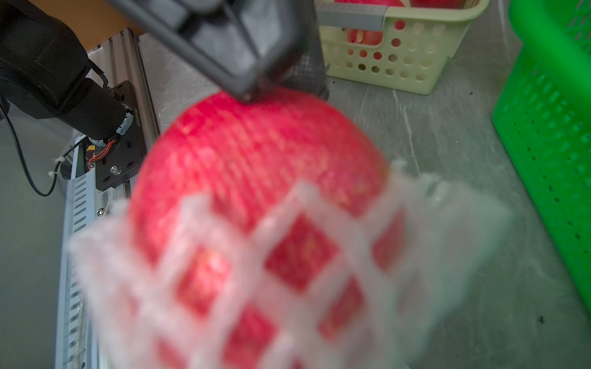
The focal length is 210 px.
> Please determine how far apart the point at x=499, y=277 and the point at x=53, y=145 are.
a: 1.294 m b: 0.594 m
b
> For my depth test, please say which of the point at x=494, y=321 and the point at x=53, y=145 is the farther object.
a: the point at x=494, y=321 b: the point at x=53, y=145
b
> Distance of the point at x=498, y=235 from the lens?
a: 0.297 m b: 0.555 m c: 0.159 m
c
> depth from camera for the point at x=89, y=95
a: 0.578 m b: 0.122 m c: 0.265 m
c
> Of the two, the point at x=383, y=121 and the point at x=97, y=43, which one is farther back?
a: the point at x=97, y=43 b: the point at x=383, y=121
a
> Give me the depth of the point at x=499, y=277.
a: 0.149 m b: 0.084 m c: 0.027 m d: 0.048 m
a
